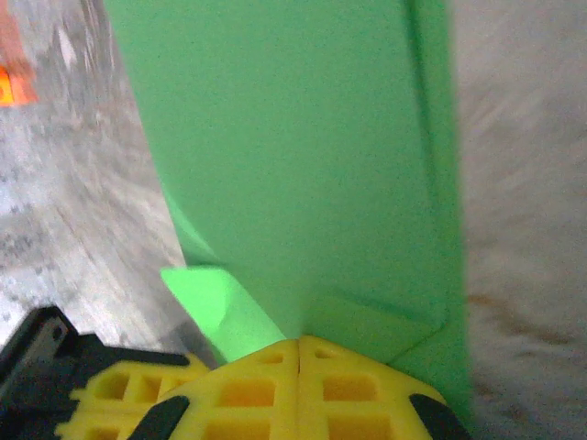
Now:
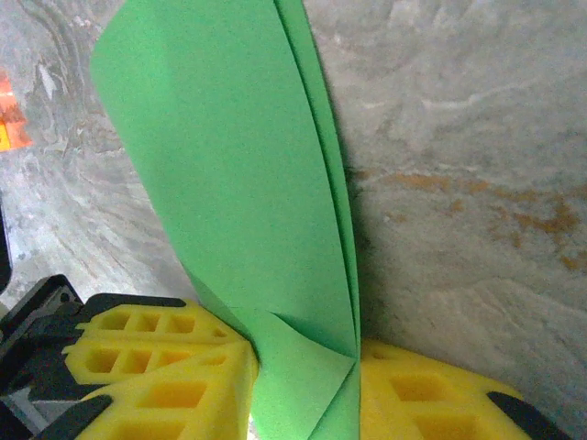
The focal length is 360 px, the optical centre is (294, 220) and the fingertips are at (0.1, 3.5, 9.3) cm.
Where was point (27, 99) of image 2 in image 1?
[38, 58]
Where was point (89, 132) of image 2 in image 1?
[111, 121]
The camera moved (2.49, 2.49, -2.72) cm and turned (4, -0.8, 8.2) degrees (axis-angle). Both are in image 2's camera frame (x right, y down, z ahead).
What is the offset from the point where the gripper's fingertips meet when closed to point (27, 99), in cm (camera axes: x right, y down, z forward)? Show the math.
In image 1: (38, 58)
Lens distortion: small
With the camera's turn undone = (38, 58) rotated by (-4, 0.8, -8.2) degrees = (34, 125)
Parallax in y = 125 - 99 = 26 px
Pixels from centre = 125 - 220 = -95 px
Depth = (focal length * move down - pixels from centre * move ahead) / parallax = (360 * 2.49 - (-95) * (-2.72)) / 26 = (896.4 - 258.4) / 26 = 638 / 26 = 24.5 cm
Right of the camera ~ -18.5 cm
Down from the camera ~ -8.4 cm
From the fingertips = (right, down, depth) - fingertips = (-18.5, -8.4, 24.5) - (0.1, 3.5, 9.3) = (-18.6, -11.9, 15.2) cm
Between the fingers? no
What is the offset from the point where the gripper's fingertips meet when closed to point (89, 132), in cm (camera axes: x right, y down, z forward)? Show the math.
In image 1: (111, 121)
Lens distortion: small
With the camera's turn undone = (111, 121) rotated by (-4, 0.8, -8.2) degrees = (110, 174)
Parallax in y = 174 - 132 = 42 px
Pixels from centre = 174 - 220 = -46 px
Depth = (focal length * move down - pixels from centre * move ahead) / parallax = (360 * 2.49 - (-46) * (-2.72)) / 42 = (896.4 - 125.12) / 42 = 771.28 / 42 = 18.4 cm
Right of the camera ~ -10.6 cm
Down from the camera ~ -4.6 cm
From the fingertips = (right, down, depth) - fingertips = (-10.6, -4.6, 18.4) - (0.1, 3.5, 9.3) = (-10.7, -8.1, 9.1) cm
Between the fingers? no
